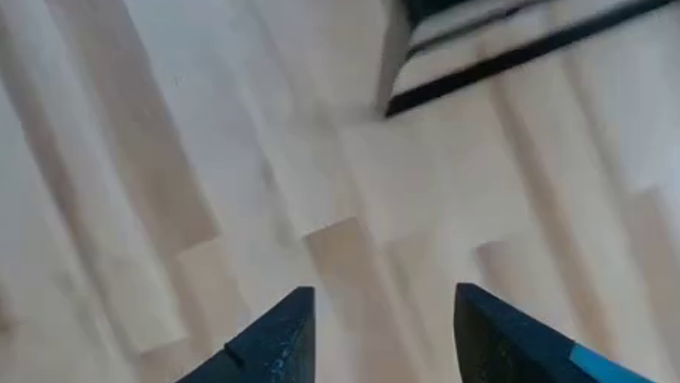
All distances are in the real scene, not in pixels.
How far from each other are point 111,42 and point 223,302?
169 millimetres

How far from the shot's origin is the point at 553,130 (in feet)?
0.94

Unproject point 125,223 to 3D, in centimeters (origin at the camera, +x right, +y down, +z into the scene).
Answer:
(-13.0, 2.0, 29.3)

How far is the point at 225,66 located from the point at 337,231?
117 mm

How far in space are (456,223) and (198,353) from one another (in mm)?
176

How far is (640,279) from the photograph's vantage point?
28.7 cm

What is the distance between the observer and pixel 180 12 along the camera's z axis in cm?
29.1

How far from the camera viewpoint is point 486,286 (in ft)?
0.95

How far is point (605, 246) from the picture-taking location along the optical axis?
287mm

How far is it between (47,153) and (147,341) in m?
0.13

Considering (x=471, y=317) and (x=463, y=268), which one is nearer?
(x=471, y=317)

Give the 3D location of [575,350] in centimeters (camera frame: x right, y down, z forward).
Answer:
(3.6, 2.4, 7.2)

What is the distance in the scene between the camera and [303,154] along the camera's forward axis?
0.952ft

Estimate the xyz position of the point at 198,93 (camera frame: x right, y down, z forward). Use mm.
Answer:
(-84, -58, 291)

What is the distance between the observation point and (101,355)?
0.29 m

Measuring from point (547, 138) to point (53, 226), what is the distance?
0.30 meters

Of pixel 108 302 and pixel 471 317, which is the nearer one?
pixel 471 317

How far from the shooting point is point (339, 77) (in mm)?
289

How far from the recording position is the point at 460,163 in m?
0.29

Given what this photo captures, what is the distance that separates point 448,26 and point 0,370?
0.33 metres
